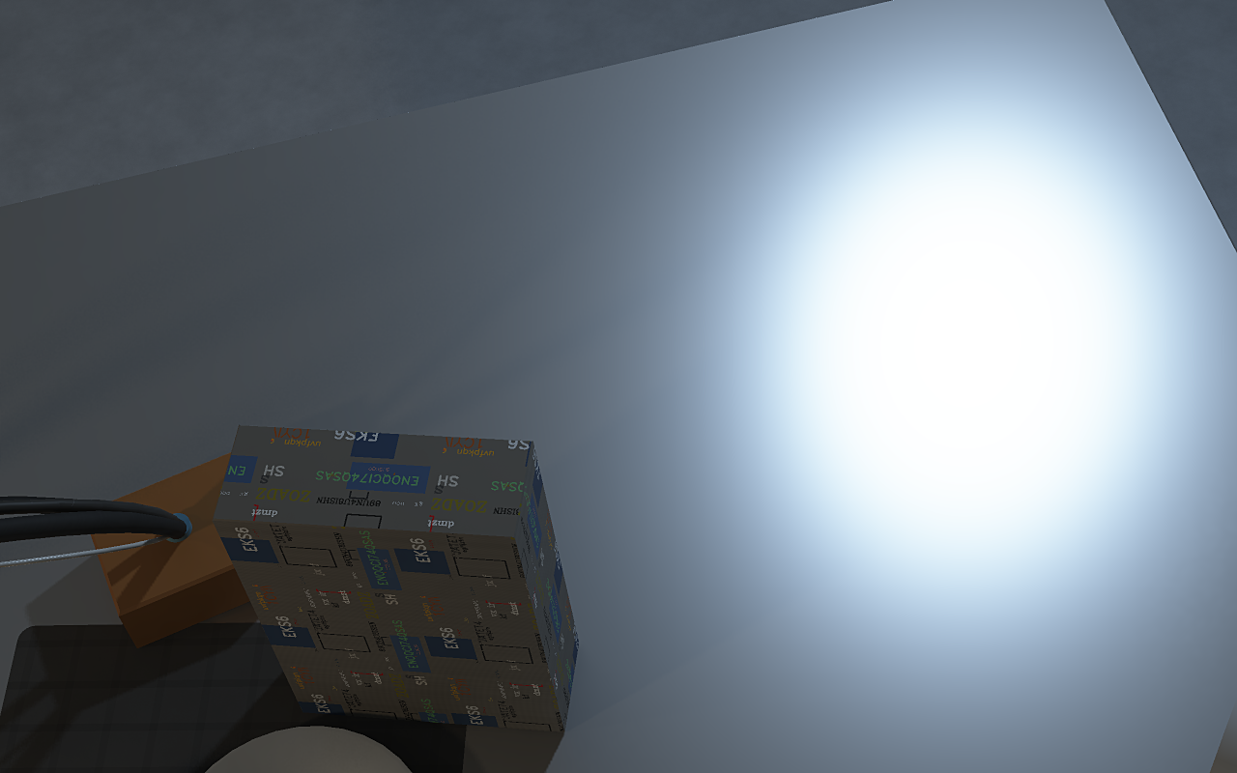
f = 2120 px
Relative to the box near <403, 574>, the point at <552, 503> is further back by 0.2 m.
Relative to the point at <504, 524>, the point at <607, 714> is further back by 0.2 m.
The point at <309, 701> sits 1.3 m from the camera.
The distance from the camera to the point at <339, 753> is 1.3 m.
